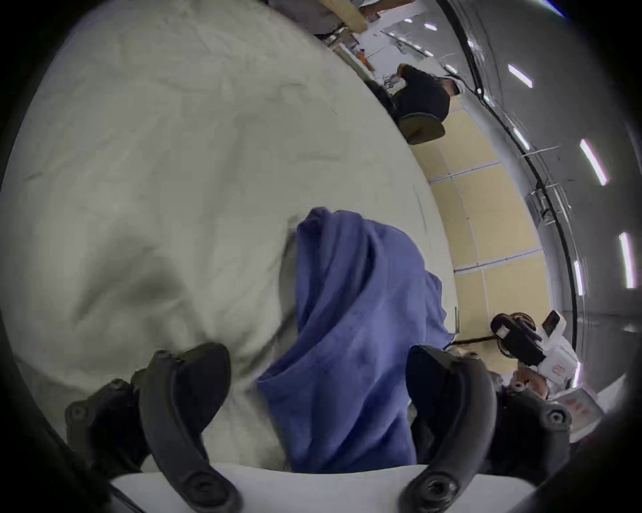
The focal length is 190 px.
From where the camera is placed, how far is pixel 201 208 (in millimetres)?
73

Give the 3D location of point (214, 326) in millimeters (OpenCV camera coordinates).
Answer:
(-45, 29, 69)

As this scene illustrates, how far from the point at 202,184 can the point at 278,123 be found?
0.09 metres

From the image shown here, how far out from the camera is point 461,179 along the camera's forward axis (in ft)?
4.96

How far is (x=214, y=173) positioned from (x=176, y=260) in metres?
0.05

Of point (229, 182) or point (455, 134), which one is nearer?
point (229, 182)

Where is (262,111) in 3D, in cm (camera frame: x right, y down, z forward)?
(-4.5, -11.0, 11.2)

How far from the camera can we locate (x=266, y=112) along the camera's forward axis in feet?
0.38

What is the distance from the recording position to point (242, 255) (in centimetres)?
8.6

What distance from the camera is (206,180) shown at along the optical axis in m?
0.08

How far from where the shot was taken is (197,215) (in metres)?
0.07

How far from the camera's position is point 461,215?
58.25 inches

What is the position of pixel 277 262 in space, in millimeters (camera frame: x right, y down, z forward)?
(-24, 3, 102)

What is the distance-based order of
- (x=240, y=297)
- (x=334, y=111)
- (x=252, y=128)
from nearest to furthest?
(x=240, y=297), (x=252, y=128), (x=334, y=111)

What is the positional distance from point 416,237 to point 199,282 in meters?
0.39

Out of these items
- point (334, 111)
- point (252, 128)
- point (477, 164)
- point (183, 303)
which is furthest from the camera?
point (477, 164)

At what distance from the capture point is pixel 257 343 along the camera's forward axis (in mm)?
82

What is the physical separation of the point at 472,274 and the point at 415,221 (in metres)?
1.48

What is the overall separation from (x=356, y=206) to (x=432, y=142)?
8.085 feet

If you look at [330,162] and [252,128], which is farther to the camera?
[330,162]

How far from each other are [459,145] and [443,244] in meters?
1.66

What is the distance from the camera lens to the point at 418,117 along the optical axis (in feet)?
3.40

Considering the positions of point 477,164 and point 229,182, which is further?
point 477,164
